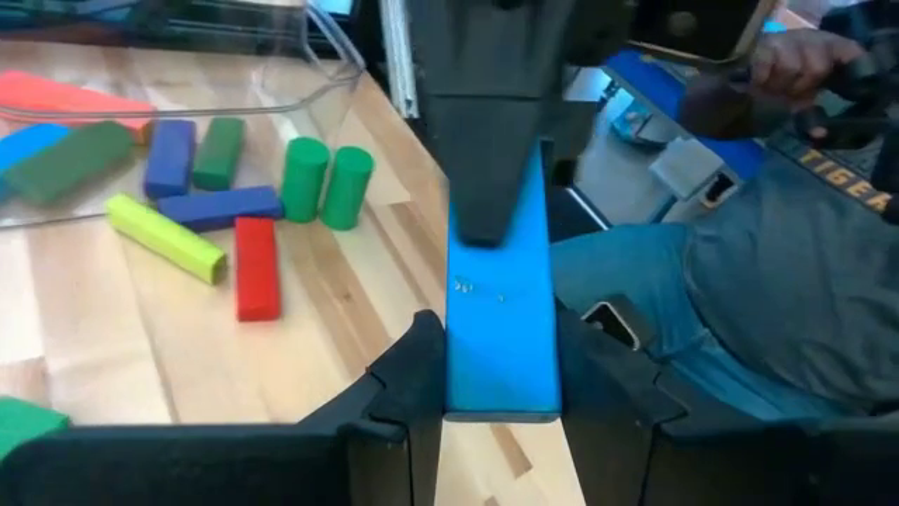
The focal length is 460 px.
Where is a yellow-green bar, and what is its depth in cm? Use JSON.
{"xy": [135, 219], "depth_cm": 27.0}
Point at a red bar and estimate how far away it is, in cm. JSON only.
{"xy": [254, 229], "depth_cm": 30.8}
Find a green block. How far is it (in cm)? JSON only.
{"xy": [217, 159], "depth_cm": 32.8}
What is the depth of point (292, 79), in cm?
46.3
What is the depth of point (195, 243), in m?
0.274
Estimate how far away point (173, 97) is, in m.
0.381
